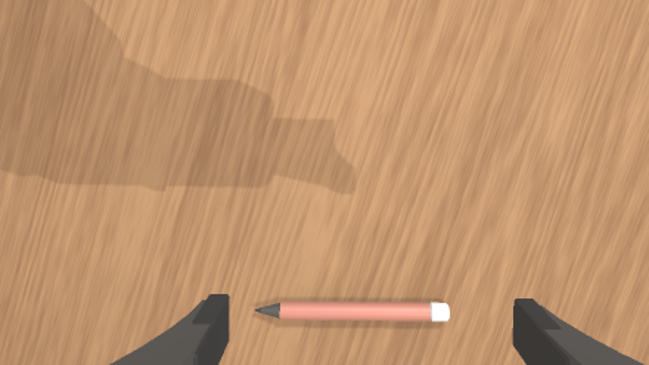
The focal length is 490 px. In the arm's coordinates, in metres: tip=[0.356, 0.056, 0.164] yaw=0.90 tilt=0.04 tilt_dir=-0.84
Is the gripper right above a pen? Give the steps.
Pen: pixel (357, 311)
Spot straight below the gripper: (358, 215)
Gap right in the picture: about 0.000 m
Gap up in the picture: about -0.043 m
Picture right, in the arm's axes = (cos(yaw), sin(yaw)) = (cos(0.90), sin(0.90)) = (0.622, 0.783)
Picture up, in the arm's axes = (-sin(yaw), cos(yaw)) = (-0.783, 0.622)
Move = gap right * picture right + gap up * picture up = 0.000 * (0.622, 0.783) + (-0.043) * (-0.783, 0.622) = (0.034, -0.027) m
New position = tip + move = (0.356, 0.056) + (0.034, -0.027) = (0.390, 0.029) m
Distance to move = sqrt(0.034^2 + (-0.027)^2) = 0.043 m
Lined up (within 0.02 m)? 0.043 >= 0.02, so no
